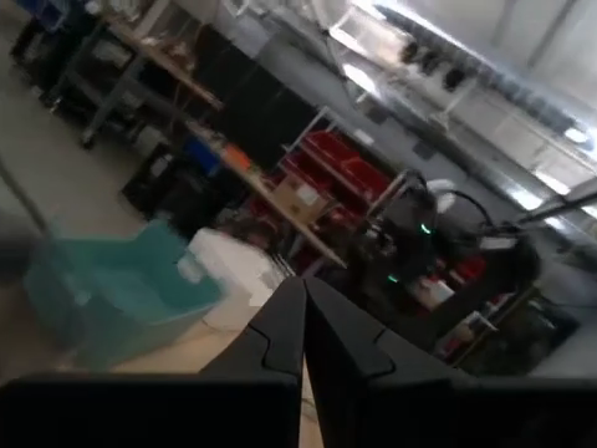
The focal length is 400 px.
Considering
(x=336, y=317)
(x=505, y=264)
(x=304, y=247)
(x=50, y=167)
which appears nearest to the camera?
(x=336, y=317)

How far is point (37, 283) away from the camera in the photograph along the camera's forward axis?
1.073ft

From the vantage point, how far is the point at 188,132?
350.4cm

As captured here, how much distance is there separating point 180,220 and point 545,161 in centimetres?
336.3

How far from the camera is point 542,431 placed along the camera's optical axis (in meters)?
0.038

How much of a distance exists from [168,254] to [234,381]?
0.529 metres

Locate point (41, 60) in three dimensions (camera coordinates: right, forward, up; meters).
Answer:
(-2.376, 3.543, 1.515)

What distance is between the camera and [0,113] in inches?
104.54

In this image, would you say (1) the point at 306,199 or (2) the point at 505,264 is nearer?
(2) the point at 505,264

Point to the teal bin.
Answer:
(120,293)

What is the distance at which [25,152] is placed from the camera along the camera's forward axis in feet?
8.117

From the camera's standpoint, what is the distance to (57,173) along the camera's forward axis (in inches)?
101.21

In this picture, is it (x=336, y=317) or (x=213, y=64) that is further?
(x=213, y=64)

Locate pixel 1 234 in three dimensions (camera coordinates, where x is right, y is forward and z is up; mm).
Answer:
(-235, 300, -8)

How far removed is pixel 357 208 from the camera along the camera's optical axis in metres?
3.851

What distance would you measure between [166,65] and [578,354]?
4.945 metres

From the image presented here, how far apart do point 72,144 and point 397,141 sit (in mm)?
3425

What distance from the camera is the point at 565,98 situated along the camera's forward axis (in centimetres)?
326.1
